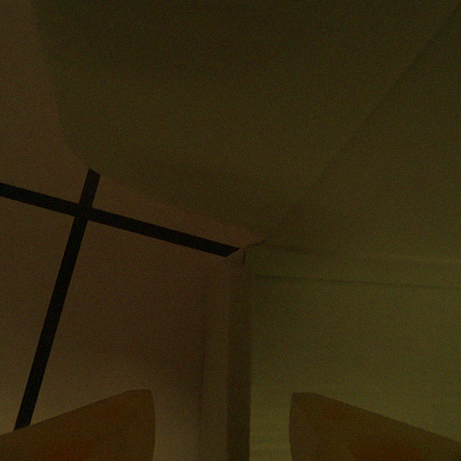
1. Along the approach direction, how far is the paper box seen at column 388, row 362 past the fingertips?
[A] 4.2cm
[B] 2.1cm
A
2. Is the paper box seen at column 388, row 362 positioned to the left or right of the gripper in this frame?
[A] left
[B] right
B
